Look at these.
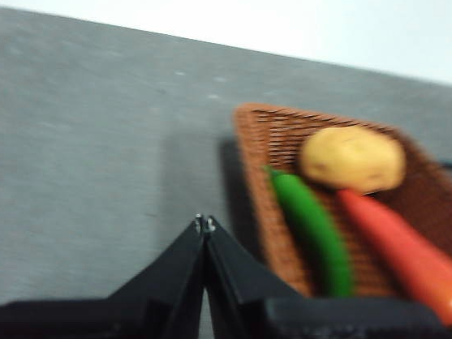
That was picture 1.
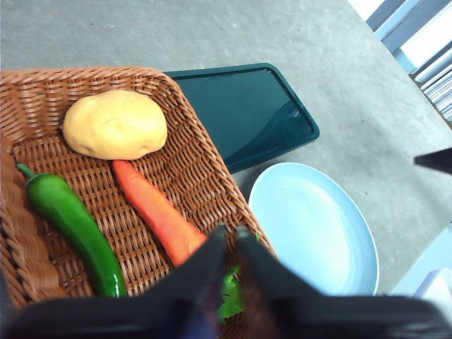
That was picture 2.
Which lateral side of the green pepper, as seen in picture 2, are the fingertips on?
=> right
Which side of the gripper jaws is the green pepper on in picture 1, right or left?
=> right
